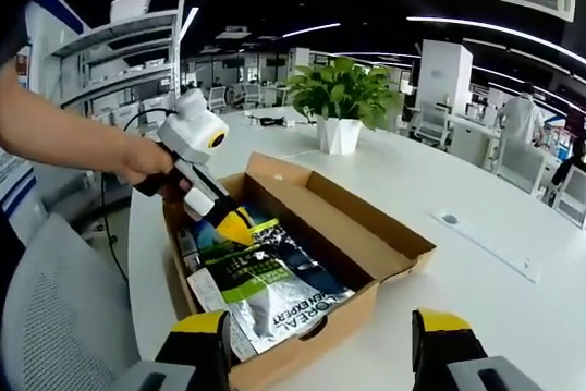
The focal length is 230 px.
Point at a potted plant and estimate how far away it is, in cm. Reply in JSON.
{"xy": [349, 97], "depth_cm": 63.1}
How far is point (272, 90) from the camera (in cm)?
491.2
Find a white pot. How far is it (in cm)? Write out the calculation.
Location: (337, 134)
Edge pixels: (318, 135), (357, 137)
Apparent size = √((357 - 318)² + (137 - 135)²) = 39 px
True size ≈ 13.2 cm
Depth = focal length × true size / apparent size = 230 × 13.2 / 39 = 77.8 cm
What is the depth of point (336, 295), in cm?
21.6
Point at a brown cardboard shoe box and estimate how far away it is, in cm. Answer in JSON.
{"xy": [354, 259], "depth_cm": 22.4}
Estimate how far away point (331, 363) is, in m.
0.210
